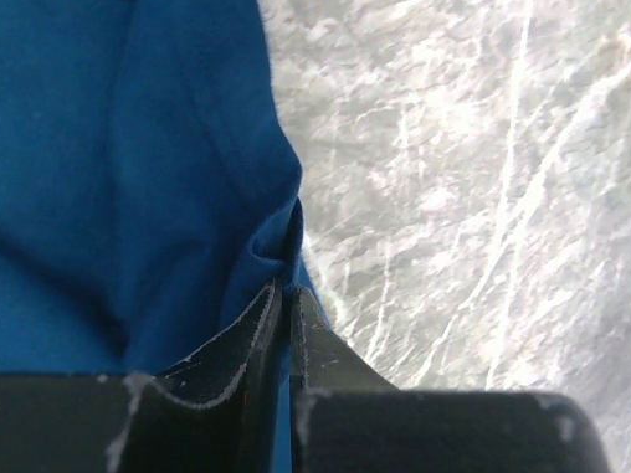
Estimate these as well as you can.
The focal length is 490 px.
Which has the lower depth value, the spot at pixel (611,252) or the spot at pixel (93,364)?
spot at pixel (93,364)

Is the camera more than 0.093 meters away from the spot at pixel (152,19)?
Yes.

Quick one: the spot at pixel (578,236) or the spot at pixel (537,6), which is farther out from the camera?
spot at pixel (578,236)

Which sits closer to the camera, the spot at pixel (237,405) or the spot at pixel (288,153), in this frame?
spot at pixel (237,405)

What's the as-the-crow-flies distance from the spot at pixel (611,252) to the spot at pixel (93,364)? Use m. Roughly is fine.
0.34

